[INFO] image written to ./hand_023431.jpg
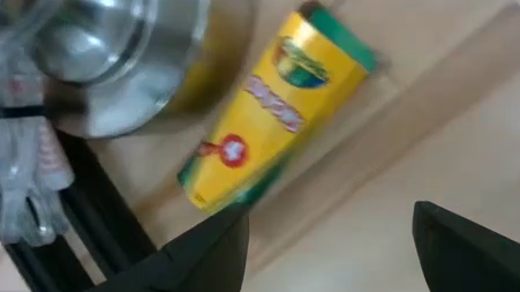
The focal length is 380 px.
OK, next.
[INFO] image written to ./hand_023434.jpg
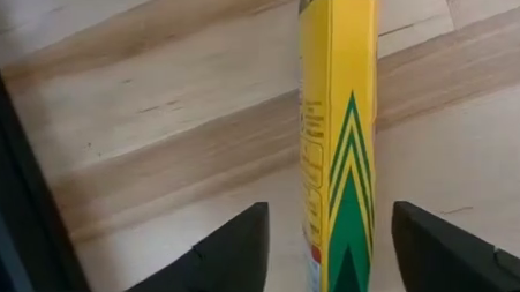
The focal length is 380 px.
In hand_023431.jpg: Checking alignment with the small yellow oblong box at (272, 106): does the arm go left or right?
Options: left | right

left

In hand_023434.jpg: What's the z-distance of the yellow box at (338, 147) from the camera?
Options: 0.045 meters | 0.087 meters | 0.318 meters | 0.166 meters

0.087 meters

